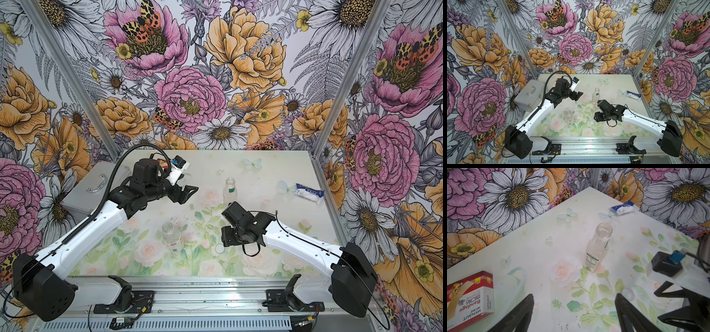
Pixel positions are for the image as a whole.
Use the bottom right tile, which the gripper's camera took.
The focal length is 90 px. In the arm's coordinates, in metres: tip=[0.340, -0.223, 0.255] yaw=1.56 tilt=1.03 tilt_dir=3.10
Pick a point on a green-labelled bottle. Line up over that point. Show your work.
Green-labelled bottle: at (597, 247)
Going straight down, the gripper lands at: (572, 306)
Error right in the picture ≈ 0.064 m
Error up in the picture ≈ 0.123 m
Picture right, in the arm's axes = (cos(yaw), sin(yaw)) = (cos(1.56), sin(1.56)) = (0.011, 1.000)
Picture up, in the arm's axes = (-sin(yaw), cos(yaw)) = (-1.000, 0.011)
Move = error right × picture right + error up × picture up = 0.064 × (0.011, 1.000) + 0.123 × (-1.000, 0.011) = (-0.122, 0.065) m
New position = tip + move = (0.340, -0.223) + (-0.122, 0.065) = (0.218, -0.158) m
Length of the move = √((-0.122)² + 0.065²) = 0.138 m
Lined up before the move (within 0.02 m)? 0.138 ≥ 0.02, so no
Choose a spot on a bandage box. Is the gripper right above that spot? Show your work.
Bandage box: at (471, 300)
Going straight down, the gripper lands at: (572, 306)
Error right in the picture ≈ -0.300 m
Error up in the picture ≈ 0.014 m
Picture right, in the arm's axes = (cos(yaw), sin(yaw)) = (cos(1.56), sin(1.56)) = (0.011, 1.000)
Picture up, in the arm's axes = (-sin(yaw), cos(yaw)) = (-1.000, 0.011)
Move = error right × picture right + error up × picture up = -0.300 × (0.011, 1.000) + 0.014 × (-1.000, 0.011) = (-0.017, -0.300) m
New position = tip + move = (0.340, -0.223) + (-0.017, -0.300) = (0.323, -0.523) m
Length of the move = √((-0.017)² + (-0.300)²) = 0.300 m
Lined up (within 0.02 m)? 0.300 ≥ 0.02, so no
